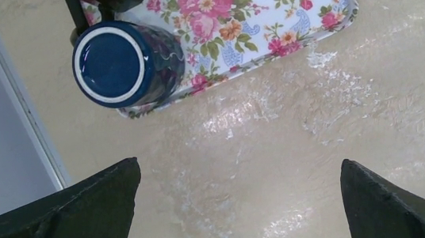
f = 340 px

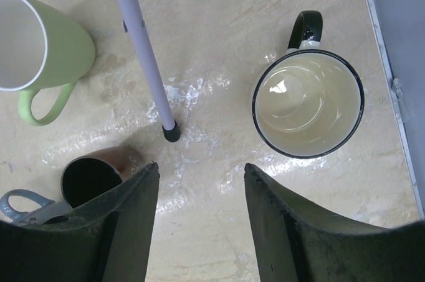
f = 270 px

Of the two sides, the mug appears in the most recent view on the left.
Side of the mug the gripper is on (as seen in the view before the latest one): right
